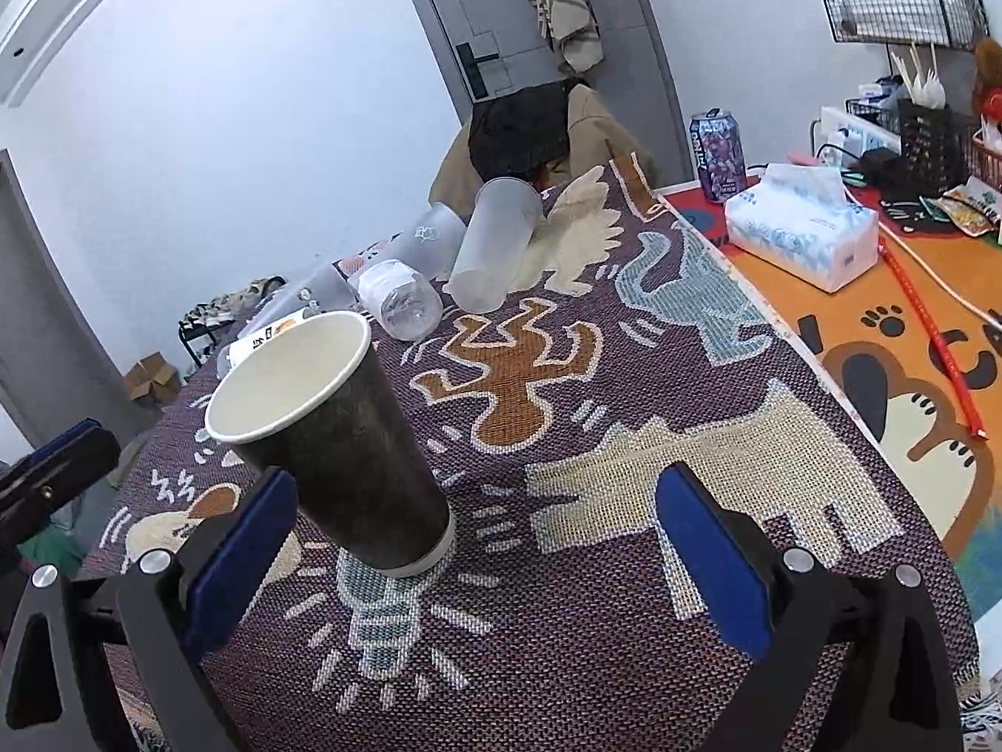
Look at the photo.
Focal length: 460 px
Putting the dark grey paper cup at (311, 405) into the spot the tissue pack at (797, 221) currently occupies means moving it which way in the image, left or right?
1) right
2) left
1)
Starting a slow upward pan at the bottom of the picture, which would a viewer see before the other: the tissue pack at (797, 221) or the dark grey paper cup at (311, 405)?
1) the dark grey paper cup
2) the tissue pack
1)
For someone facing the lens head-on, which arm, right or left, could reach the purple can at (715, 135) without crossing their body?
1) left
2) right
1)
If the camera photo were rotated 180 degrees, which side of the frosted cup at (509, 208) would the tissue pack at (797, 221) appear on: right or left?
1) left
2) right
1)
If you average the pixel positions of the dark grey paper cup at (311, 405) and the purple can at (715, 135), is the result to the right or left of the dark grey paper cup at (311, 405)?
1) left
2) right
2)
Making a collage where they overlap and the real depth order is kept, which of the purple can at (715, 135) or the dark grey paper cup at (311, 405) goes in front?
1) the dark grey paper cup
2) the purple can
1)
